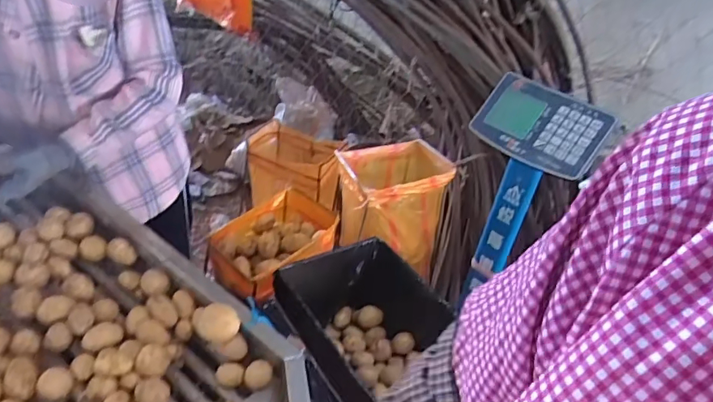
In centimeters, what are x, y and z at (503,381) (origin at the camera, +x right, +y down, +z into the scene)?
(8.4, 10.2, 28.7)

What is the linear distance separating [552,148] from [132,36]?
748 mm

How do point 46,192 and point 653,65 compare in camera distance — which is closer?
point 46,192

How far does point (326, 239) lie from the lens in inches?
45.91

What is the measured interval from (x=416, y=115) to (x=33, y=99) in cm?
181.2

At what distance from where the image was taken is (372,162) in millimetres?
1448

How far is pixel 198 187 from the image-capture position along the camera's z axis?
2209mm

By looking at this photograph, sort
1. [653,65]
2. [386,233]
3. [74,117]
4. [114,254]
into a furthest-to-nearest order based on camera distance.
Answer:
[653,65] → [386,233] → [74,117] → [114,254]

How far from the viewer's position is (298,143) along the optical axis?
159.1cm

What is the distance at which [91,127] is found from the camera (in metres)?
0.84

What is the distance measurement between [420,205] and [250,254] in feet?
1.50

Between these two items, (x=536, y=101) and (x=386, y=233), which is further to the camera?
(x=386, y=233)

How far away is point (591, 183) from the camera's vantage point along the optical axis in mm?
259

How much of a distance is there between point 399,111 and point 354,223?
3.902ft

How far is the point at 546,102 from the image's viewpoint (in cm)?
91.2

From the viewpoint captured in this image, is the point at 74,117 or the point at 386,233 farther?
the point at 386,233

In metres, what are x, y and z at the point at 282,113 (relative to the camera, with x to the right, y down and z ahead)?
(-0.341, -0.400, 2.322)

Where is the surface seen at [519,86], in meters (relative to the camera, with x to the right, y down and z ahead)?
(0.302, -0.212, 0.935)

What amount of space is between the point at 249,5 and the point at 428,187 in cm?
170.7

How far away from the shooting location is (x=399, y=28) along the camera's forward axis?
65.73 inches

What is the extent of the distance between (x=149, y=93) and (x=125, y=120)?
0.06 meters

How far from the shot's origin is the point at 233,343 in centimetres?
67.1

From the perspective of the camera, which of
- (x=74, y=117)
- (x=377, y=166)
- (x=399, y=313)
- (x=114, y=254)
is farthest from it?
(x=377, y=166)
